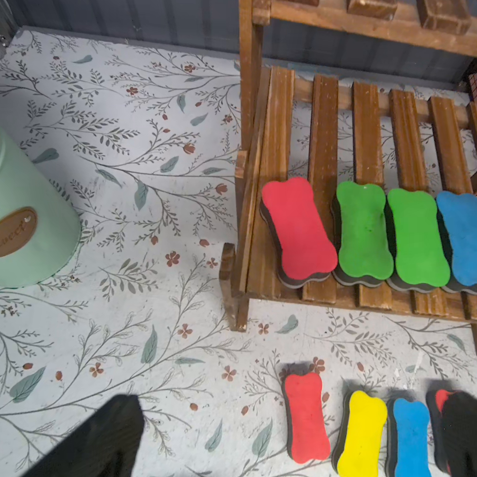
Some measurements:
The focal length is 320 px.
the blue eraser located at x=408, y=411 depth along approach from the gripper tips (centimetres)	14.3
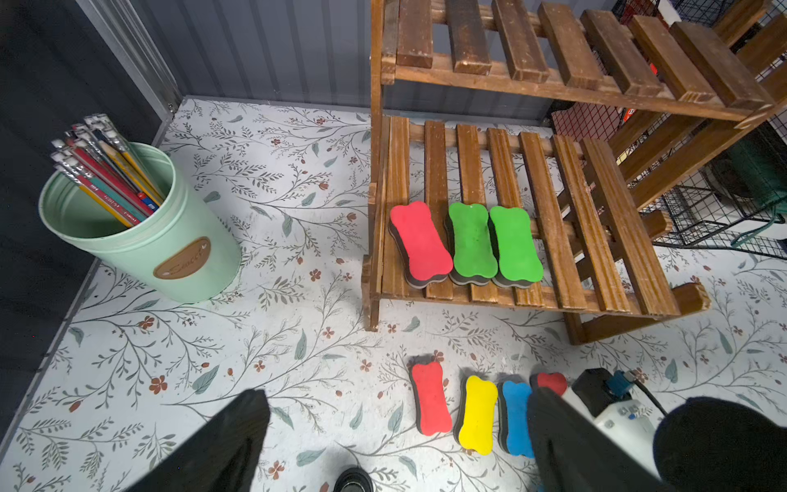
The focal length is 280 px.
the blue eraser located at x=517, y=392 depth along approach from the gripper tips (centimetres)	15.8
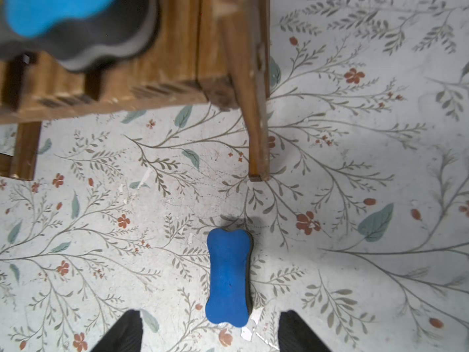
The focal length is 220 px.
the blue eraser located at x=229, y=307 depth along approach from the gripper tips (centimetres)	5.8
